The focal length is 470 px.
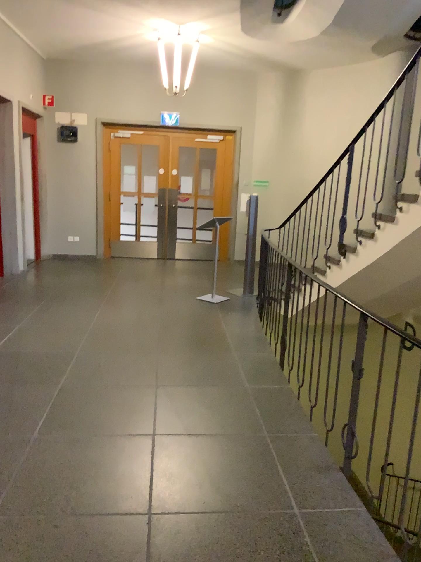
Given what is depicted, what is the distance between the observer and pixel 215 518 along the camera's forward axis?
2096 millimetres

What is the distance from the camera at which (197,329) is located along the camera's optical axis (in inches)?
183

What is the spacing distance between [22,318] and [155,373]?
1819 millimetres

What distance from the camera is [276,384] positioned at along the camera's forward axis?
3547 mm

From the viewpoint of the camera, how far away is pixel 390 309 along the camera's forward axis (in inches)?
176

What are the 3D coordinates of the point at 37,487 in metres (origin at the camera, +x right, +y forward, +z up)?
(-0.82, 2.22, -1.01)

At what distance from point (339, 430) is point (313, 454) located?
0.21 m

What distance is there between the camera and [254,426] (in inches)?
114

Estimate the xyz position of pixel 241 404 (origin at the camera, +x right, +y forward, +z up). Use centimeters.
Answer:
(22, 319, -88)

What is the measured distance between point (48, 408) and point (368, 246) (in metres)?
2.82

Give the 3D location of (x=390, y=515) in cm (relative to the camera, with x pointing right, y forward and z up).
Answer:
(79, 204, -106)

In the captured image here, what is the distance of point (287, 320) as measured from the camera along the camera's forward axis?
3.89 meters

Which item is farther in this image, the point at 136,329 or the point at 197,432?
the point at 136,329

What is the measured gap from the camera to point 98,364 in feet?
12.1

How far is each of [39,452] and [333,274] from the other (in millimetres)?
3109

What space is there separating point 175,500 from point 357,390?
3.43 ft

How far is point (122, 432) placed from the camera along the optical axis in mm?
2738

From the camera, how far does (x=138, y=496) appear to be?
2205 mm

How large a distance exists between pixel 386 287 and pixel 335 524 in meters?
2.67
